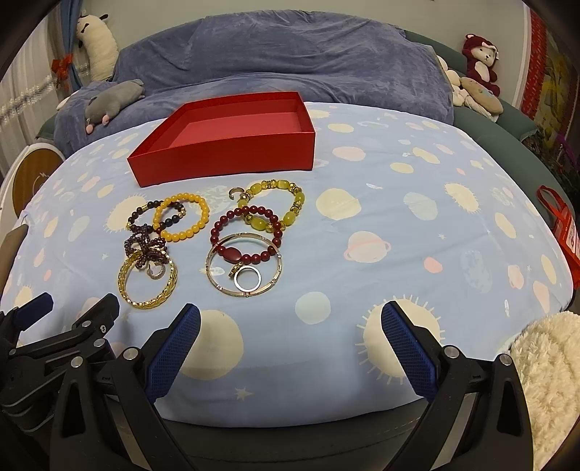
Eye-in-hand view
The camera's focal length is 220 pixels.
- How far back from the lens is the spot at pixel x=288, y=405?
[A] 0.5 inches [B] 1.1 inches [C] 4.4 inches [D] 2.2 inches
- [C]
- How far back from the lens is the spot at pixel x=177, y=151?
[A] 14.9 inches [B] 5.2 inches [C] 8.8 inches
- [C]
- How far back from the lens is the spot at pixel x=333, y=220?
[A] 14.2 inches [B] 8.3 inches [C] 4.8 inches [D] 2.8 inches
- [B]
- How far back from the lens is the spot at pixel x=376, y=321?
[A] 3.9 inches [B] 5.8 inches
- [B]
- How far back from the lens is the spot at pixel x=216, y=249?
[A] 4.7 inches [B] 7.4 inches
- [B]
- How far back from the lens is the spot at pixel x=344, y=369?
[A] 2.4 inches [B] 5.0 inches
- [B]
